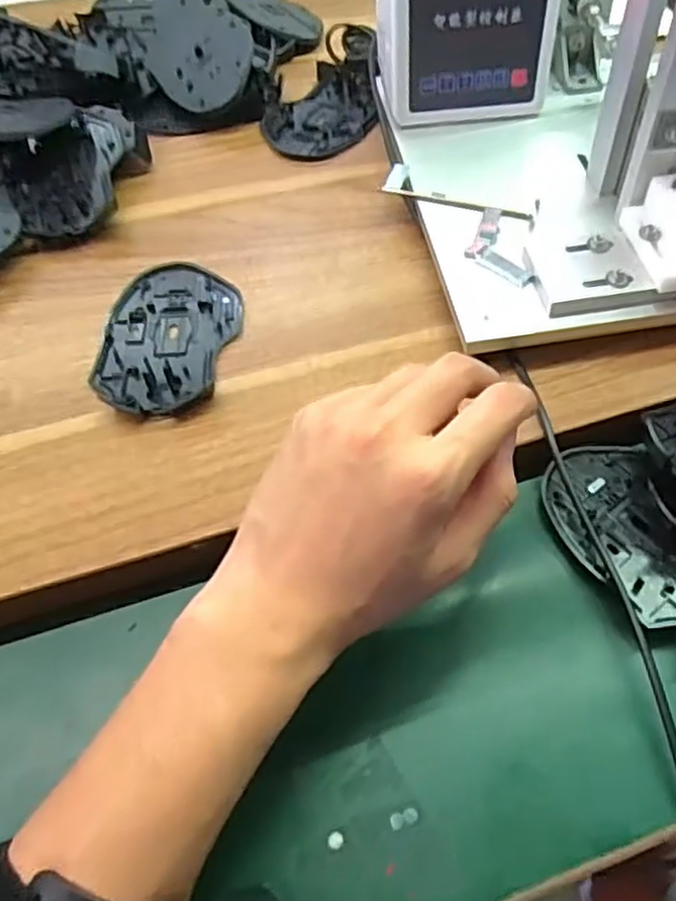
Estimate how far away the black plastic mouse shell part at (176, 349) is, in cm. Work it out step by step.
Opposite edges: (202, 266), (130, 416)
Real size ≈ 9.5 cm
Size in pixels = √((202 − 130)² + (416 − 266)²) = 166 px
Focal length ≈ 700 px
Distance from the camera = focal length × real size ÷ size in pixels = 700 × 9.5 ÷ 166 = 40.1 cm
